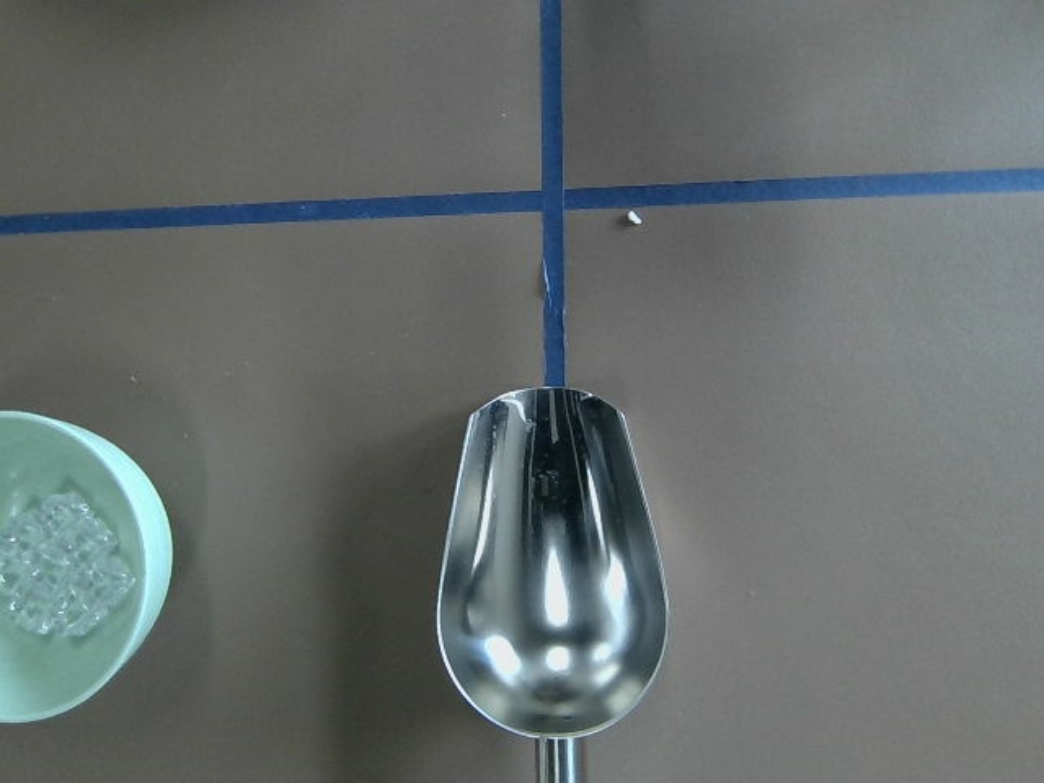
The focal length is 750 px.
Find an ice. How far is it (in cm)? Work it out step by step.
Position in the image: (67, 578)
Endpoints: (11, 518), (102, 620)
Span in the image = sqrt((102 - 11)^2 + (620 - 518)^2) = 137 px
Real span: about 6.9 cm
Distance from the camera = focal length * real span / span in the image = 750 * 6.9 / 137 = 37.8 cm
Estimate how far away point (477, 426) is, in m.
0.348
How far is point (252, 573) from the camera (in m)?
0.374
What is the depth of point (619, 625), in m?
0.328
